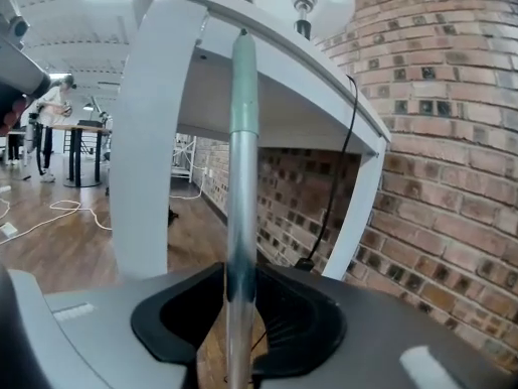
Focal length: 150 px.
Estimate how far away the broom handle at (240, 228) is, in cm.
9.6
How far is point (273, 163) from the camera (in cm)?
83.1
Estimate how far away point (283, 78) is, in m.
0.14
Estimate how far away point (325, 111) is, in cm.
18.3
